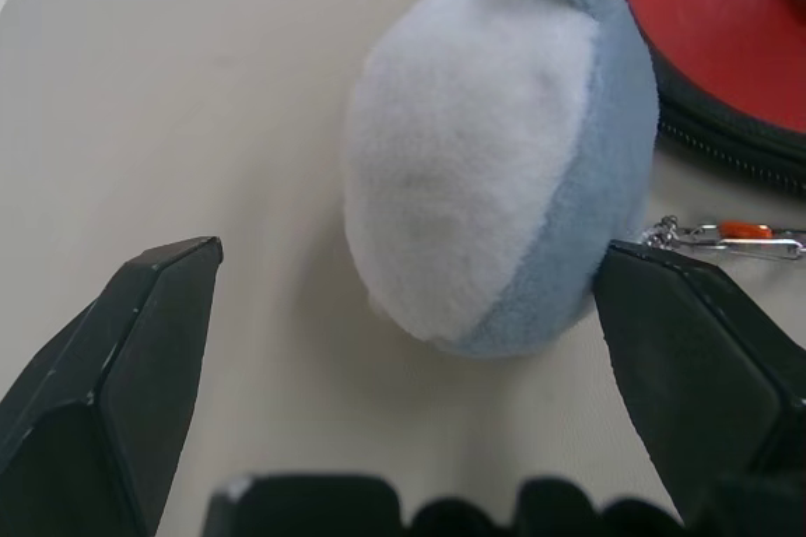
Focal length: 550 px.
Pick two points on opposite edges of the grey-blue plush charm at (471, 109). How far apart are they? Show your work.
Real span ≈ 5.5 cm
Edge pixels: (350, 102), (657, 122)
Span in pixels = √((657 - 350)² + (122 - 102)²) = 308 px
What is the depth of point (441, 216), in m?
0.093
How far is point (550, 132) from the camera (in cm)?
8.5
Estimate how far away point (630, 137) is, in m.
0.093
